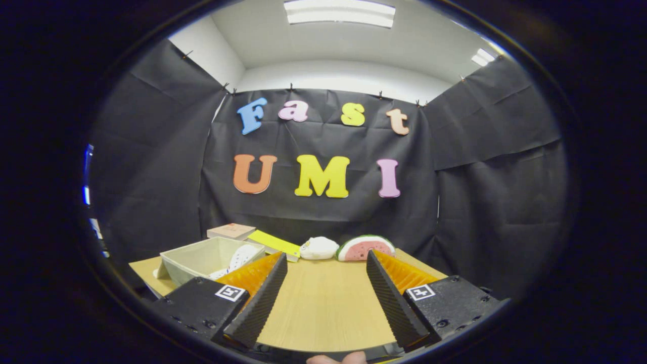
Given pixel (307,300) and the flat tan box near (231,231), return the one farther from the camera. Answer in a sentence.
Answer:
Between the flat tan box near (231,231) and pixel (307,300), the one that lies farther from the camera is the flat tan box near (231,231).
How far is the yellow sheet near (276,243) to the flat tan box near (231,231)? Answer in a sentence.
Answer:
The actual distance between the yellow sheet near (276,243) and the flat tan box near (231,231) is close to 9.5 in.
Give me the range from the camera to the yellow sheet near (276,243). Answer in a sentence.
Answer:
The yellow sheet near (276,243) sits 27.7 in from the camera.
